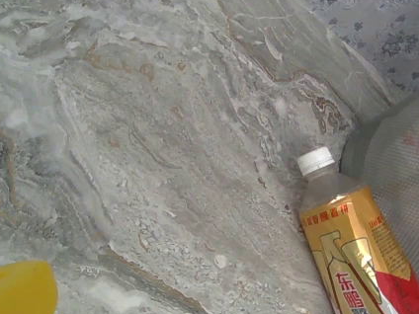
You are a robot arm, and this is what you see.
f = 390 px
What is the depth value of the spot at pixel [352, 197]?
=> 0.308 metres
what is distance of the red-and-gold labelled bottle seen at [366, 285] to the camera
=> 0.297 metres
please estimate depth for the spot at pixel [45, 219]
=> 0.257 metres
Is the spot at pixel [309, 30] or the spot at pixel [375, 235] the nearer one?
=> the spot at pixel [375, 235]
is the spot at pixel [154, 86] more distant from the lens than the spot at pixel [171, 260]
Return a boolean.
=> true
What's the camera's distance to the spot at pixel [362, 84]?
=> 0.477 metres
